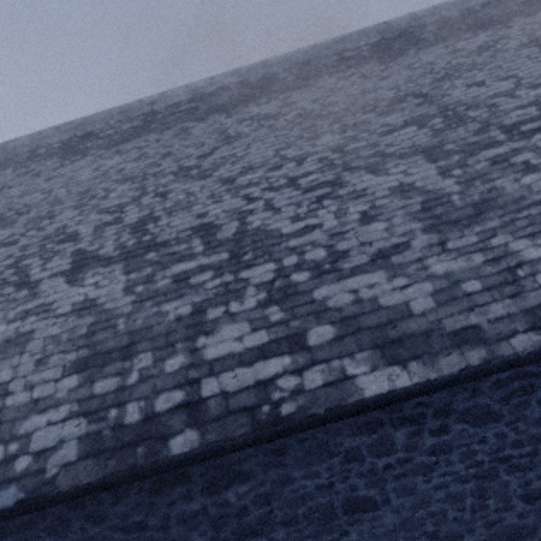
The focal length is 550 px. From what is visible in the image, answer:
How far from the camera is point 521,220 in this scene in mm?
6904

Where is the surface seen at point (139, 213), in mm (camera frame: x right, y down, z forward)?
(-2097, -849, 9672)

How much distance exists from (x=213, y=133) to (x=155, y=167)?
4.41ft

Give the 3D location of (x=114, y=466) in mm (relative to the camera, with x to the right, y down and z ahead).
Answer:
(-1664, 2111, 5824)

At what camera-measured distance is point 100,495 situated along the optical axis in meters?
5.98

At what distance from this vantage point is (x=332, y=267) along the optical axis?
726cm

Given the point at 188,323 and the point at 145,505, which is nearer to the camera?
the point at 145,505

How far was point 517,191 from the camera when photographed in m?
7.37

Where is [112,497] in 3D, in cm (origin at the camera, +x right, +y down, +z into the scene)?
(-174, 252, 595)

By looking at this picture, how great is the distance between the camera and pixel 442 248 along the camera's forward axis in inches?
274

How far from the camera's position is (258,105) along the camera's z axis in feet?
38.5

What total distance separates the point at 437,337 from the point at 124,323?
4100 mm

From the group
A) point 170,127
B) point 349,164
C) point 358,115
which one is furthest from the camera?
point 170,127

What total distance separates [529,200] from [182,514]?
583 centimetres

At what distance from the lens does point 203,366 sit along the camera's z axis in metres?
6.55

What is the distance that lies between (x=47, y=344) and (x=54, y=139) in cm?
646

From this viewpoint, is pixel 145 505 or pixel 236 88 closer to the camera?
pixel 145 505

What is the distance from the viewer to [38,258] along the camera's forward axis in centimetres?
943

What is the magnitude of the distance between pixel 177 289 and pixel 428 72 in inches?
255

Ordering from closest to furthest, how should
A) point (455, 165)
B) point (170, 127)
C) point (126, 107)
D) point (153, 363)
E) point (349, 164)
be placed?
point (153, 363) < point (455, 165) < point (349, 164) < point (170, 127) < point (126, 107)

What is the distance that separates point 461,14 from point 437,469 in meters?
9.97

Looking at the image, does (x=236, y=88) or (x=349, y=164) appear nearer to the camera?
(x=349, y=164)

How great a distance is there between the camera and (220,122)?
38.0ft
